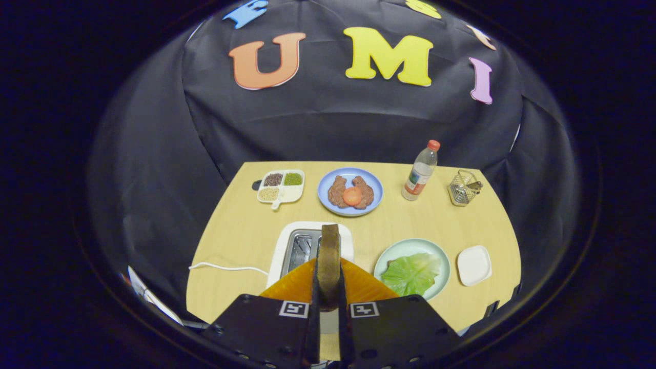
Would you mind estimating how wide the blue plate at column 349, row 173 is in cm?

21 centimeters

